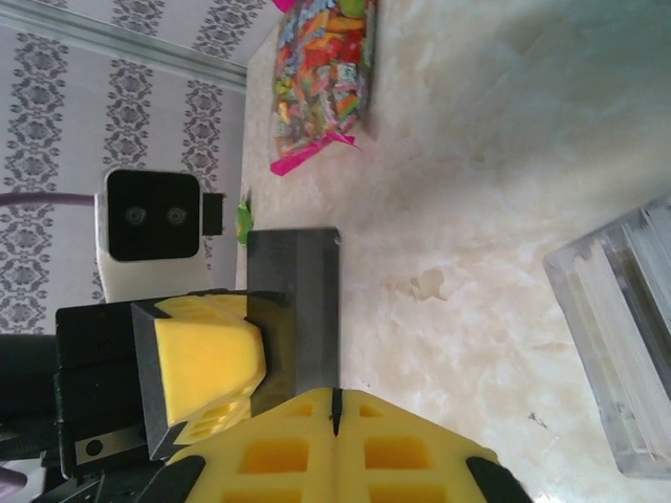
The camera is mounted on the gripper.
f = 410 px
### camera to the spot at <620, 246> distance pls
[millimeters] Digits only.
168

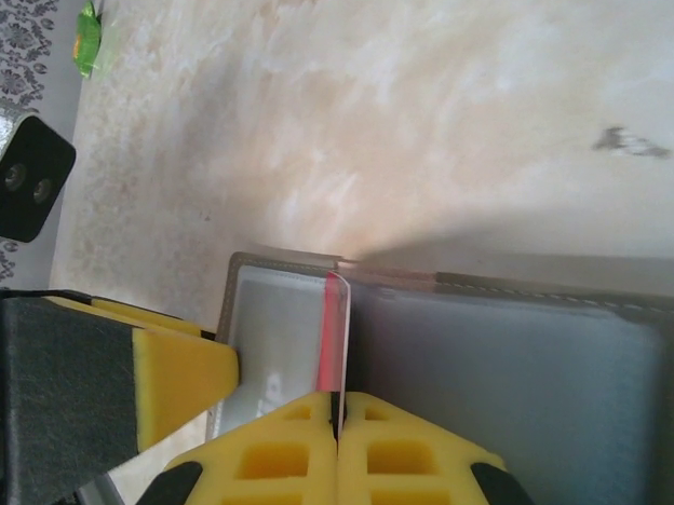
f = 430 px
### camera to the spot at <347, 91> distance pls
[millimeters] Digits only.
145

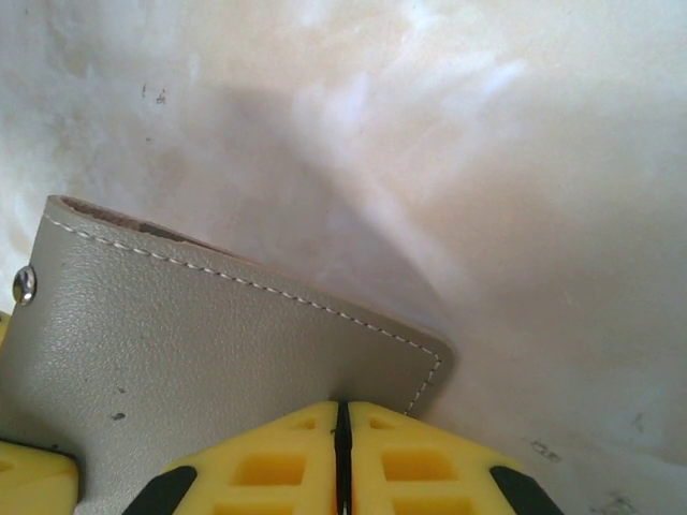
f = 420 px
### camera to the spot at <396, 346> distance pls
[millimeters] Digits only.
84

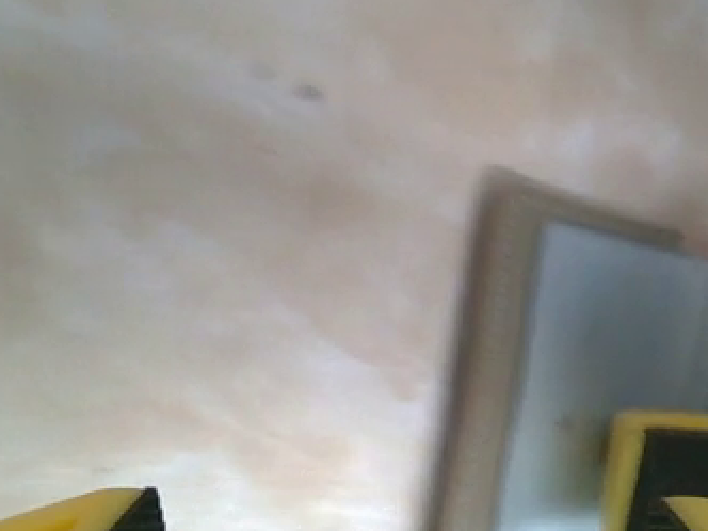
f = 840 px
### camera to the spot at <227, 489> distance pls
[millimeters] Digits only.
165

